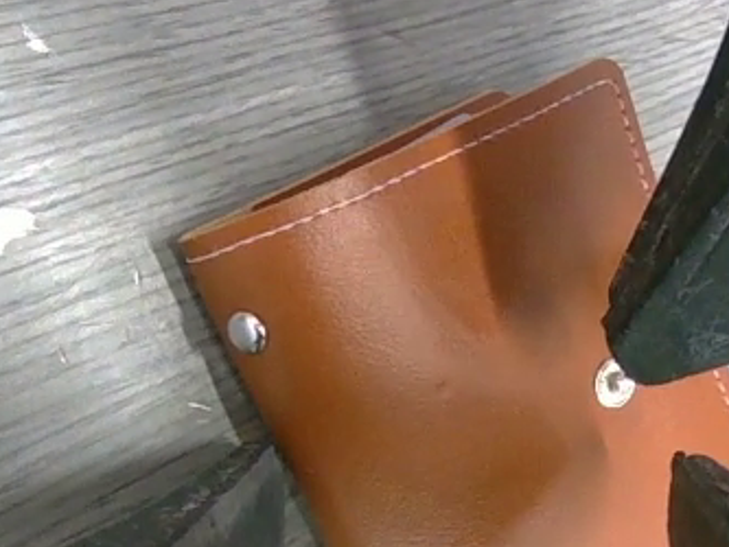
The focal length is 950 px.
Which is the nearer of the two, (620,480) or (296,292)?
(296,292)

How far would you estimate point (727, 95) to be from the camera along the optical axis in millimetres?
110

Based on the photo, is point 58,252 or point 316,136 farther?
point 316,136

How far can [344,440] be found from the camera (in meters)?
0.143

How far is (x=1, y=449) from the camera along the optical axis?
133 mm

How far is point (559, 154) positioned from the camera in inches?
6.05

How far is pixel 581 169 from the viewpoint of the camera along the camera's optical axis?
0.155m

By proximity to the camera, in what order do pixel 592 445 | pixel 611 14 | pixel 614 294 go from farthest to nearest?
pixel 611 14
pixel 592 445
pixel 614 294

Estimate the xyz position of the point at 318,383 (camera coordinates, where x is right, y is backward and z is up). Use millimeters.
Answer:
(-6, -141, -17)

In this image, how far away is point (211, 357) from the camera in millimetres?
150

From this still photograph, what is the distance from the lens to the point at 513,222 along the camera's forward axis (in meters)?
0.150

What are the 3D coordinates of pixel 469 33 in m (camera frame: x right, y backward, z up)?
(0.020, -0.178, 0.044)

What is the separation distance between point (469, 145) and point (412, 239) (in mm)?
18

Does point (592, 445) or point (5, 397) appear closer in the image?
point (5, 397)

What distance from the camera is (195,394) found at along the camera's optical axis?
148 millimetres

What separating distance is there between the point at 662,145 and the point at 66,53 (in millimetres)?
124

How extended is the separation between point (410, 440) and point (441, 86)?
67 millimetres

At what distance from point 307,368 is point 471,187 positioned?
0.037 meters

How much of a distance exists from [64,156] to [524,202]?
0.222 feet

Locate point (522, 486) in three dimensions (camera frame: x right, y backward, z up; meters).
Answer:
(0.026, -0.152, -0.035)

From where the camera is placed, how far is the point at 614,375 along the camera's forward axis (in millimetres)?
160

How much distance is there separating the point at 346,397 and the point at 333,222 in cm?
2.6

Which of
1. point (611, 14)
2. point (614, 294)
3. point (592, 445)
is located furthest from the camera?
point (611, 14)
